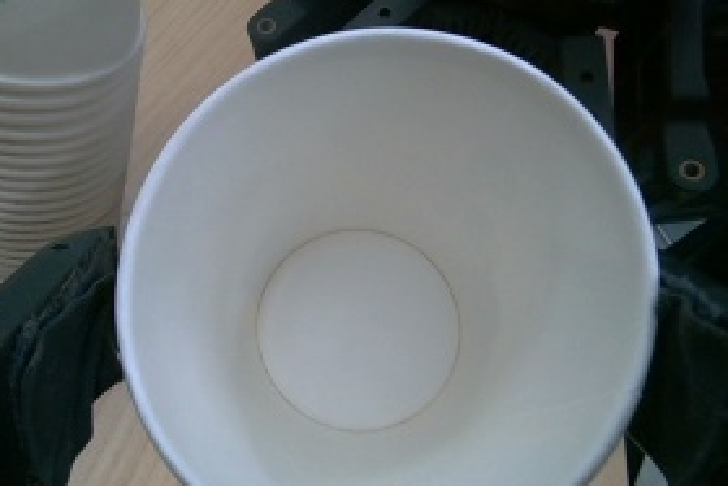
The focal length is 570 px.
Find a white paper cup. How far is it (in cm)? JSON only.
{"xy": [388, 266], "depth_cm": 11.4}
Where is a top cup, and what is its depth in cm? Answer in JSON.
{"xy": [22, 9], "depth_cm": 13.4}
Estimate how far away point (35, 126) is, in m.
0.160
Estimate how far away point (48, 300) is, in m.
0.075
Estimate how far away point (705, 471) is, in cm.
6.8
